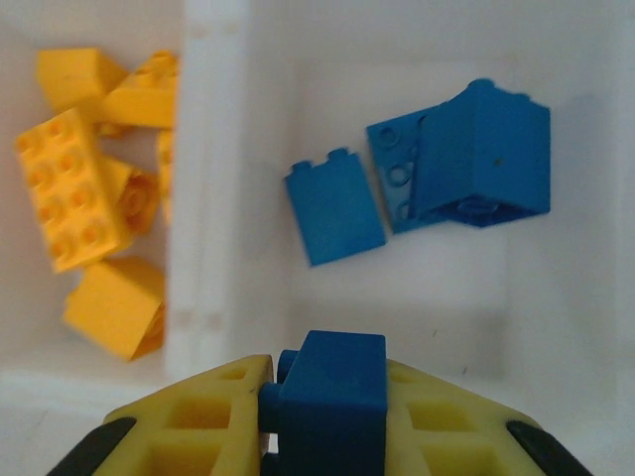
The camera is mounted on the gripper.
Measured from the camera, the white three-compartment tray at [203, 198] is 11.5 cm away.
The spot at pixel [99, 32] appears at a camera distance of 16.6 cm.
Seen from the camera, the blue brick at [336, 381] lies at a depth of 7.1 cm.
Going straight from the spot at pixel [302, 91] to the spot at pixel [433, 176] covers 8.5 cm.
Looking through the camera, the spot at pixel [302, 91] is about 18.8 cm away.
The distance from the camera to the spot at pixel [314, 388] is 6.9 cm.
